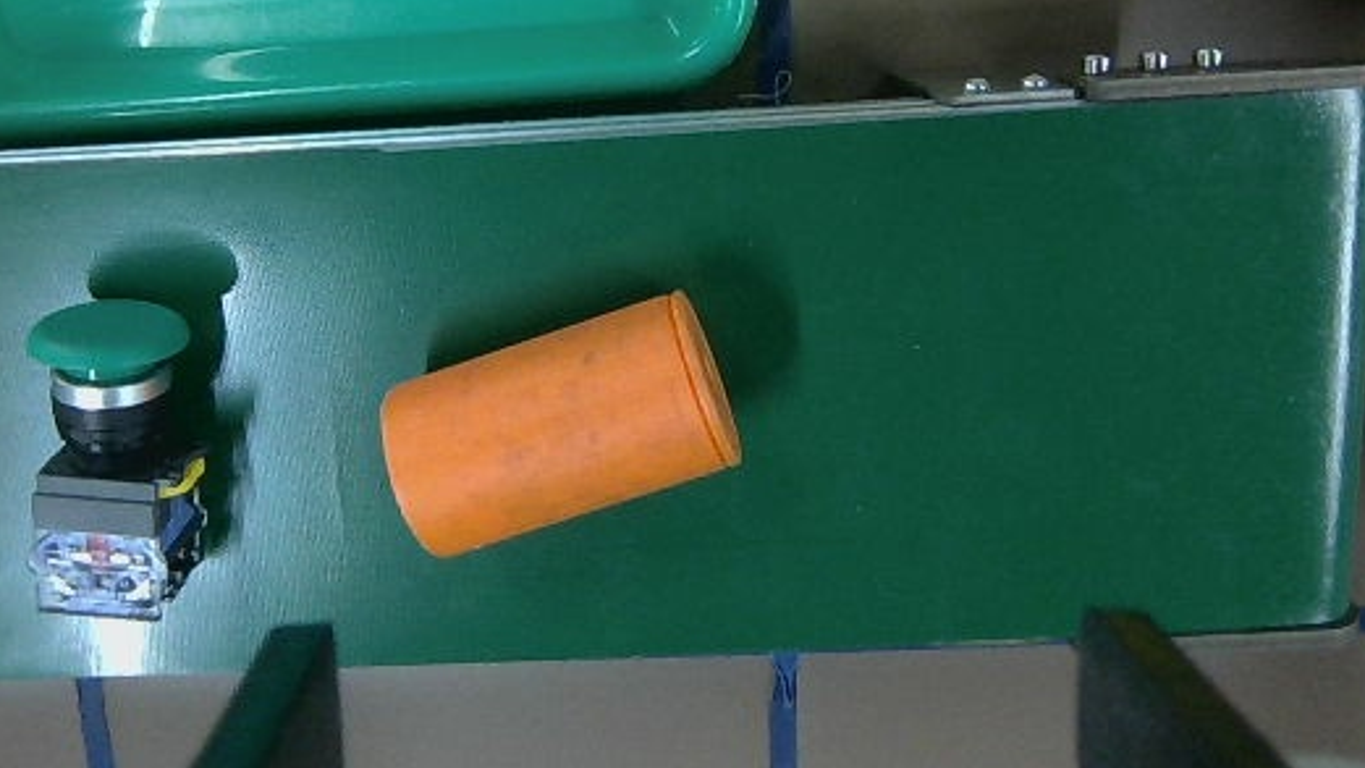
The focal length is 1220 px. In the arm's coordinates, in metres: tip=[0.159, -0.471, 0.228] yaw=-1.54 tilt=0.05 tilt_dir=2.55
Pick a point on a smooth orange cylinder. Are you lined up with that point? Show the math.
Smooth orange cylinder: at (590, 415)
Spot straight below the gripper: (678, 364)
Offset right in the image ~ -0.021 m
Offset up in the image ~ -0.012 m
Image right, in the arm's axes = (cos(yaw), sin(yaw)) = (cos(-1.54), sin(-1.54)) = (0.031, -1.000)
Image up, in the arm's axes = (-sin(yaw), cos(yaw)) = (1.000, 0.031)
Move = offset right * image right + offset up * image up = -0.021 * (0.031, -1.000) + (-0.012) * (1.000, 0.031) = (-0.013, 0.021) m
Target = tip + move = (0.159, -0.471) + (-0.013, 0.021) = (0.146, -0.450) m
Distance to move = sqrt((-0.013)**2 + 0.021**2) = 0.025 m
Lined up (within 0.02 m)? 0.025 >= 0.02, so no
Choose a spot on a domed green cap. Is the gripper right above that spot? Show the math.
Domed green cap: at (100, 342)
Spot straight below the gripper: (678, 364)
Offset right in the image ~ -0.148 m
Offset up in the image ~ 0.003 m
Image right, in the arm's axes = (cos(yaw), sin(yaw)) = (cos(-1.54), sin(-1.54)) = (0.031, -1.000)
Image up, in the arm's axes = (-sin(yaw), cos(yaw)) = (1.000, 0.031)
Move = offset right * image right + offset up * image up = -0.148 * (0.031, -1.000) + 0.003 * (1.000, 0.031) = (-0.002, 0.148) m
Target = tip + move = (0.159, -0.471) + (-0.002, 0.148) = (0.157, -0.323) m
Distance to move = sqrt((-0.002)**2 + 0.148**2) = 0.148 m
Lined up (within 0.02 m)? 0.148 >= 0.02, so no
